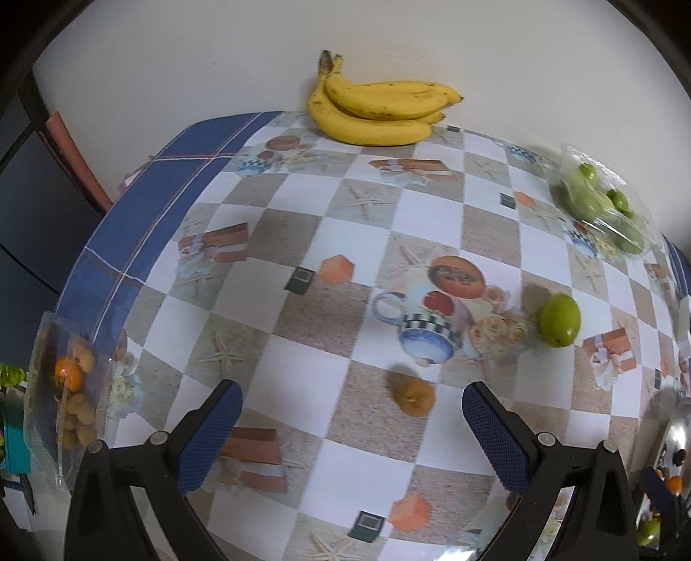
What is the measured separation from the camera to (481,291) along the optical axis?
0.684 ft

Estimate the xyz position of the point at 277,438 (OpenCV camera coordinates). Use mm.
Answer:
(-53, 98, 170)

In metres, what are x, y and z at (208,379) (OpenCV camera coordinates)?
(-0.117, 0.062, 0.191)

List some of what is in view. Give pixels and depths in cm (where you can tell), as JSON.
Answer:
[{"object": "small brown fruit", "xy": [415, 396], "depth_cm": 15.9}, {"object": "loose green fruit", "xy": [559, 319], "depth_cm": 16.1}, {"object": "orange", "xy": [70, 375]}]

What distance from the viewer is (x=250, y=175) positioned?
0.293m

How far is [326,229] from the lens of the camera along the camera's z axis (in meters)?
0.244

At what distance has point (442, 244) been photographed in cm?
23.0

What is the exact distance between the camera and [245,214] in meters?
0.262

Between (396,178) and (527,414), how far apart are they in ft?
0.874

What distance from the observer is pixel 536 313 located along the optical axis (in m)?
0.196

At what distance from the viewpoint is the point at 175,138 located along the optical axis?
0.403 metres

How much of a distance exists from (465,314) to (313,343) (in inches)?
4.84

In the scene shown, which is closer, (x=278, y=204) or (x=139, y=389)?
(x=139, y=389)

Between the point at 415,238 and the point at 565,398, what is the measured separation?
20.3cm

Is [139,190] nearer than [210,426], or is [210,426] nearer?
[210,426]

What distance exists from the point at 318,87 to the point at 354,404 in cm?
38.3

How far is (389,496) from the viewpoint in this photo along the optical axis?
5.81 inches

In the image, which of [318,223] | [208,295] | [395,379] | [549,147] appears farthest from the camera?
[549,147]
